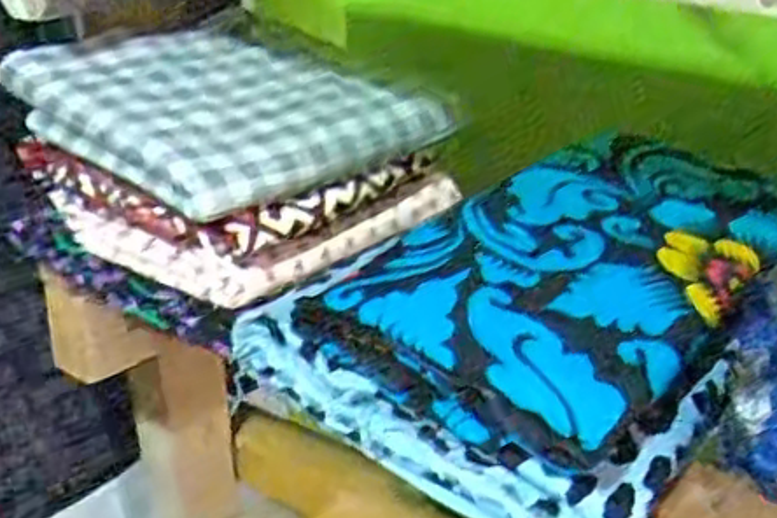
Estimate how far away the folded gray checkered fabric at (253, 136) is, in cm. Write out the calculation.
Opposite edges: (40, 139), (435, 97)
Real size: about 22.0 cm
Size in the image = sqrt((435 - 40)^2 + (139 - 97)^2) = 397 px
Focal length: about 990 px
Distance from the camera = focal length * real size / size in the image = 990 * 22.0 / 397 = 54.9 cm
